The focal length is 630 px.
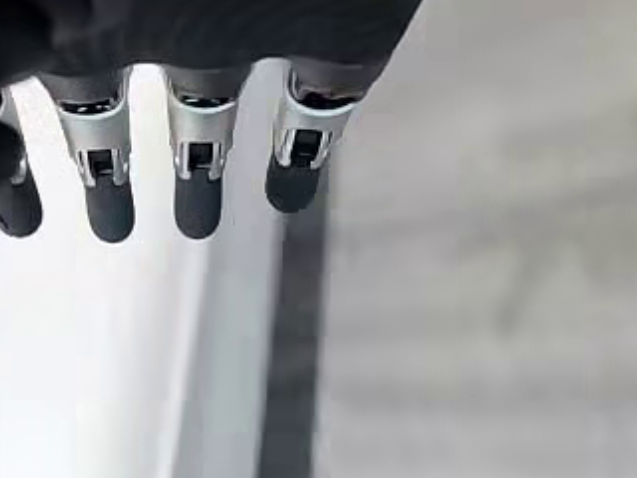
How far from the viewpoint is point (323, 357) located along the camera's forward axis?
2.385 ft

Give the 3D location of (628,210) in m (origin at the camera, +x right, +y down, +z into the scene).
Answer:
(0.264, -0.023, 0.635)

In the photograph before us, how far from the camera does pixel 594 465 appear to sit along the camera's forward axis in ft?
1.923

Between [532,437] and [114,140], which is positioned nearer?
[114,140]

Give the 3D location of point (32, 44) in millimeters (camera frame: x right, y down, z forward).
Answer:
(-31, -21, 65)

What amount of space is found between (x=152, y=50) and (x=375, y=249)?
649 mm

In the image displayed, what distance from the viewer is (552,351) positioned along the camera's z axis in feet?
2.057

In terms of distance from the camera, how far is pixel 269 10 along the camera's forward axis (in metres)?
0.088

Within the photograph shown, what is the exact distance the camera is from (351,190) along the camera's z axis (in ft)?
2.524

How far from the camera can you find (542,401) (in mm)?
618

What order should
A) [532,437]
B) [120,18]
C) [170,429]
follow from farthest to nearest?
[532,437]
[170,429]
[120,18]

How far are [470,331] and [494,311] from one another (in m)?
0.029

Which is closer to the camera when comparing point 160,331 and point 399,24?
point 399,24

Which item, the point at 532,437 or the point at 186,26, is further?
the point at 532,437

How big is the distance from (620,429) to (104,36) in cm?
60.2

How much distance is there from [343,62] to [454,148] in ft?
2.083

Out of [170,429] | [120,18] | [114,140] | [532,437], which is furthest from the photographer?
[532,437]

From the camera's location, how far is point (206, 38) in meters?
0.090

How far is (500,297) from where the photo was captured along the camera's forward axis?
0.660 meters

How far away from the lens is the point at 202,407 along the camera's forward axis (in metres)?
0.446

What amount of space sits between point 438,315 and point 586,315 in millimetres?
125

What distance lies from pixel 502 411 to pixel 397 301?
147mm

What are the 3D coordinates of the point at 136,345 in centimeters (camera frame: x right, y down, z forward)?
(-12.1, 7.2, 40.5)
